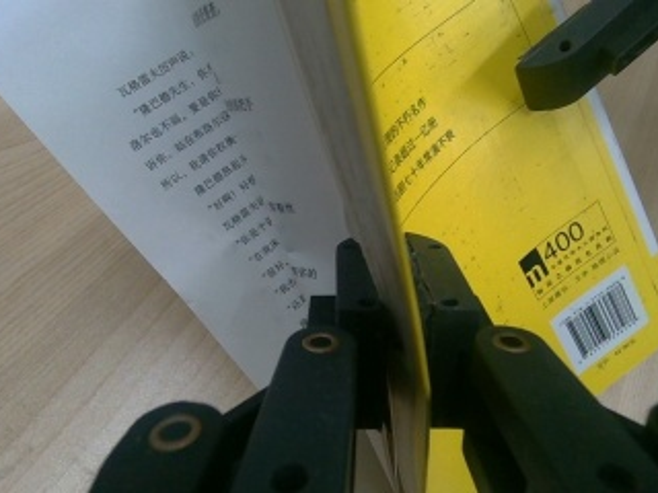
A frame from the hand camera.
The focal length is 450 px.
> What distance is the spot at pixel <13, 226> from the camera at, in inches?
7.6
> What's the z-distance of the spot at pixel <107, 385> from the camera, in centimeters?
17.3
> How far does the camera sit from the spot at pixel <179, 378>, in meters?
0.179
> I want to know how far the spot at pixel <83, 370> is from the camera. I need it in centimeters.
17.4
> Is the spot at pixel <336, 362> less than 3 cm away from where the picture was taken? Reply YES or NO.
NO
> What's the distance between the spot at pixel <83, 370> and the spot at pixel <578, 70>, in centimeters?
19.7
